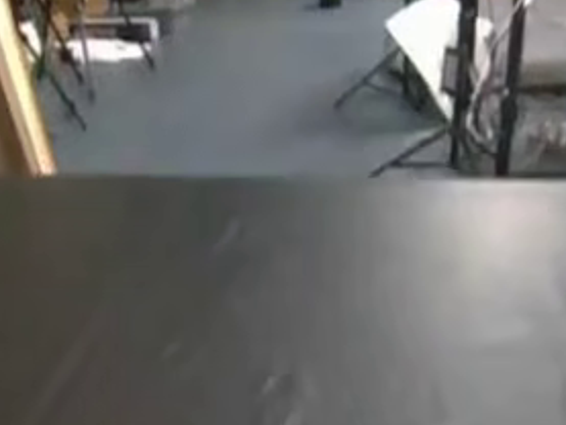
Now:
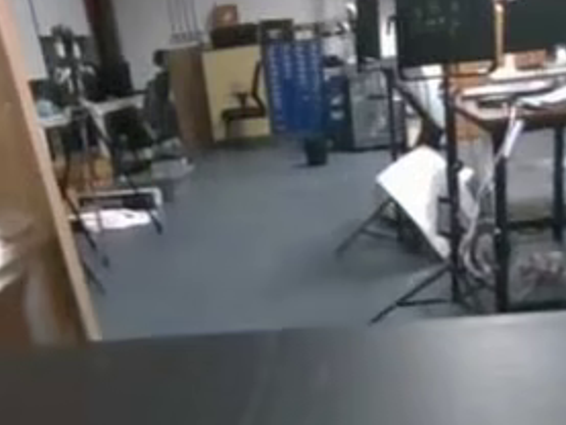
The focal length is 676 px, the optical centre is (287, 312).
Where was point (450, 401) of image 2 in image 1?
[371, 278]
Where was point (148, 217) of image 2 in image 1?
[140, 51]
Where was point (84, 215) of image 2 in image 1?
[70, 44]
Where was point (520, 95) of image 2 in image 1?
out of view
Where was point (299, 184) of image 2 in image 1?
[307, 27]
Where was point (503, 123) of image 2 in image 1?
out of view
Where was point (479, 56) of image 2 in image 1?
out of view
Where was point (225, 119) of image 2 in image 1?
out of view
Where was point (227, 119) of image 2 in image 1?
out of view
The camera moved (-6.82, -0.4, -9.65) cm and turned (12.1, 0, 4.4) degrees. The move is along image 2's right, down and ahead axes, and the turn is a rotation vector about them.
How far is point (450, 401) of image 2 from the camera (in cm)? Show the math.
Match in image 1: (371, 278)
Lens distortion: small
Corrected for the turn = (371, 278) rotated by (-12.1, 0, -4.4) degrees = (375, 415)
Shift in x = 375 - 450 = -75 px
Pixels from centre = 375 - 287 = 88 px
Depth = (focal length * move right - pixels from centre * move ahead) / shift = (676 * (-6.82) - 88 * (-9.65)) / (-75) = (-4610.32 - (-849.2)) / (-75) = -3761.12 / (-75) = 50.1 cm
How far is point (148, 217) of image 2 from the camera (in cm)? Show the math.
Match in image 1: (140, 51)
Lens distortion: small
Corrected for the turn = (140, 51) rotated by (-12.1, 0, -4.4) degrees = (135, 216)
Shift in x = 135 - 148 = -13 px
Pixels from centre = 135 - 287 = -152 px
Depth = (focal length * move right - pixels from centre * move ahead) / shift = (676 * (-6.82) - (-152) * (-9.65)) / (-13) = (-4610.32 - 1466.8) / (-13) = -6077.12 / (-13) = 467.5 cm
